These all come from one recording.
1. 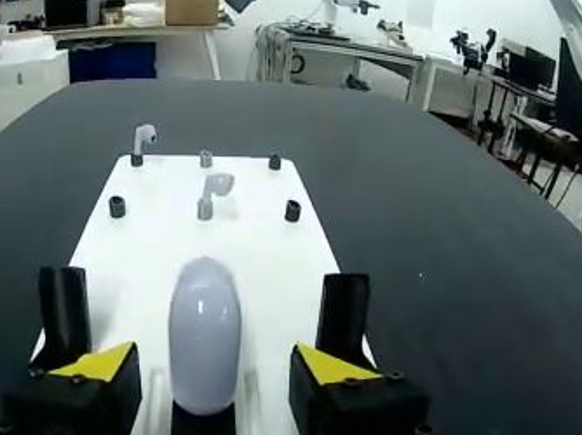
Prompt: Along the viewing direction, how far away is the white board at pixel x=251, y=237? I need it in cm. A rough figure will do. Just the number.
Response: 23

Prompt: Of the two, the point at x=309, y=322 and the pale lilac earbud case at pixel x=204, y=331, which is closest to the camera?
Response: pale lilac earbud case at pixel x=204, y=331

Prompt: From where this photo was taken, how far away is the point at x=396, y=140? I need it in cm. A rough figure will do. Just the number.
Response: 48

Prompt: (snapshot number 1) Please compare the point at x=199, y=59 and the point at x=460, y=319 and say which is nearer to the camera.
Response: point at x=460, y=319

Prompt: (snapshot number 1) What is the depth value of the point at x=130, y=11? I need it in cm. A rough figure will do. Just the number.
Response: 204

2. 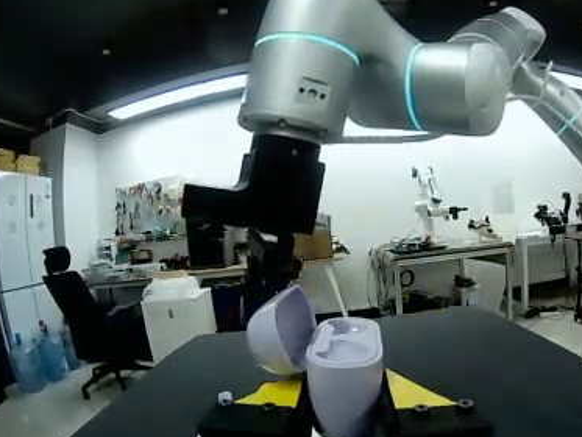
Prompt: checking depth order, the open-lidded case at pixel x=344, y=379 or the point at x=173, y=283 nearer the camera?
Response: open-lidded case at pixel x=344, y=379

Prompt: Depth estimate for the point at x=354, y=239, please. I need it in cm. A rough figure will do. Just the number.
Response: 306

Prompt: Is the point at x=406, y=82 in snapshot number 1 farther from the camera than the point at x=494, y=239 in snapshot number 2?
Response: yes

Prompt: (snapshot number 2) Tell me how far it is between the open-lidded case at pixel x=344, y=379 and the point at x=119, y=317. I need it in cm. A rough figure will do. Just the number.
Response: 261

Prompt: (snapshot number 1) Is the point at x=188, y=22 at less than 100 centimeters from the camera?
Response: no

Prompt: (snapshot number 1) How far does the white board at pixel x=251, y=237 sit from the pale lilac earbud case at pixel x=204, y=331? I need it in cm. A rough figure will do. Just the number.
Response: 13

